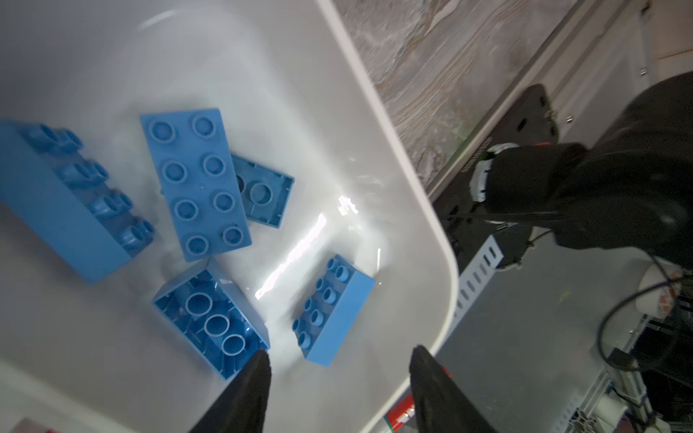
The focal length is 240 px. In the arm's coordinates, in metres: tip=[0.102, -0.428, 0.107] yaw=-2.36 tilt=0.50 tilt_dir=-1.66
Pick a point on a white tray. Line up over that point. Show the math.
White tray: at (262, 56)
Spot straight below the gripper: (289, 282)
Gap right in the image: about -0.013 m
Gap up in the image: about 0.131 m
Image right, in the arm's axes = (cos(yaw), sin(yaw)) = (cos(-2.36), sin(-2.36)) = (-0.710, -0.704)
Image up, in the arm's axes = (-sin(yaw), cos(yaw)) = (0.704, -0.710)
Move = gap right * image right + gap up * image up = -0.013 * (-0.710, -0.704) + 0.131 * (0.704, -0.710) = (0.101, -0.084) m
Goal = tip + move = (0.102, -0.428) + (0.101, -0.084) = (0.203, -0.512) m
Distance to move = sqrt(0.101^2 + (-0.084)^2) = 0.131 m
Lined up to begin with (within 0.02 m)? 0.131 >= 0.02, so no
